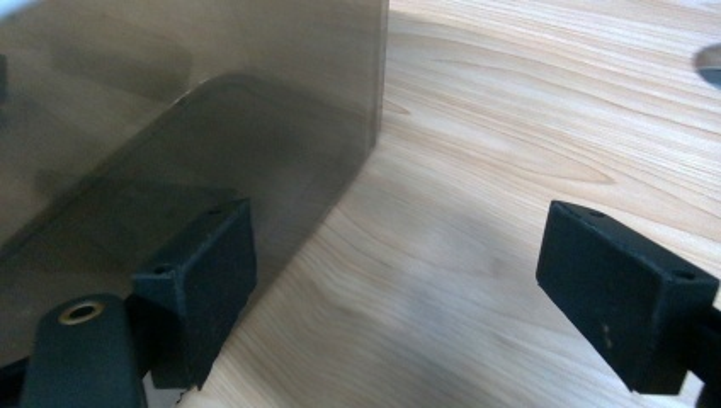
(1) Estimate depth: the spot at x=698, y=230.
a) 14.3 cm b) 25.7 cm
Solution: a)
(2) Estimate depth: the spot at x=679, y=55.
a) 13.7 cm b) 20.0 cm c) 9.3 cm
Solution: b)
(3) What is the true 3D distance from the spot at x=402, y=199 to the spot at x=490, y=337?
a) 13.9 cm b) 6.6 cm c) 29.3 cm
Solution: b)
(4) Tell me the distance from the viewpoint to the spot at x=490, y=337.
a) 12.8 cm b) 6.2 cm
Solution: a)
